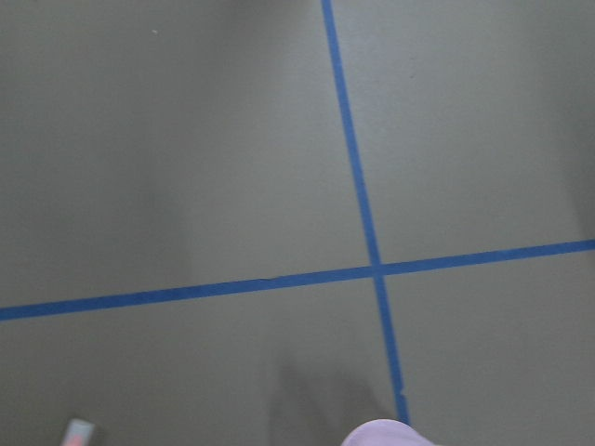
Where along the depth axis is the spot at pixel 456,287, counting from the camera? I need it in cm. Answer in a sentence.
It's 39.0 centimetres away.

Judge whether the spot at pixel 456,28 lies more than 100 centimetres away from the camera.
no

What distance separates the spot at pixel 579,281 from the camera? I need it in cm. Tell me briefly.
40.6 centimetres from the camera.

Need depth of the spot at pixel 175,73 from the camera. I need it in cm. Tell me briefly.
Approximately 40.3 centimetres.

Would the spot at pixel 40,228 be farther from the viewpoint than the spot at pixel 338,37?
no

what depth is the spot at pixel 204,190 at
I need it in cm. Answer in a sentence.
I'd estimate 38.2 centimetres.

